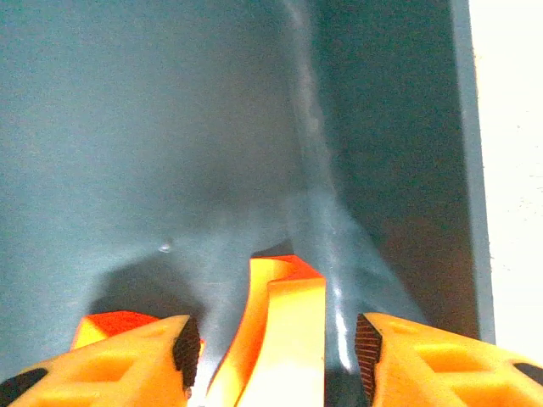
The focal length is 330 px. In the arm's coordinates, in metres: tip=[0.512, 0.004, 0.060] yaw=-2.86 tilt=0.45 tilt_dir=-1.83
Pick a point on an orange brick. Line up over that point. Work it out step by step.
Orange brick: pixel (284, 297)
Where the gripper would land: (269, 315)
Offset right in the picture: about 0.005 m
Offset up in the picture: about 0.006 m
Picture right, in the arm's axes = (cos(yaw), sin(yaw)) = (cos(-2.86), sin(-2.86)) = (-0.961, -0.278)
Picture up, in the arm's axes = (-sin(yaw), cos(yaw)) = (0.278, -0.961)
Move = offset right * picture right + offset up * picture up = 0.005 * (-0.961, -0.278) + 0.006 * (0.278, -0.961) = (-0.003, -0.007) m
New position = tip + move = (0.512, 0.004) + (-0.003, -0.007) = (0.509, -0.003) m
Length of the move = sqrt((-0.003)^2 + (-0.007)^2) = 0.008 m
Already lined up (within 0.02 m)? 0.008 < 0.02, so yes
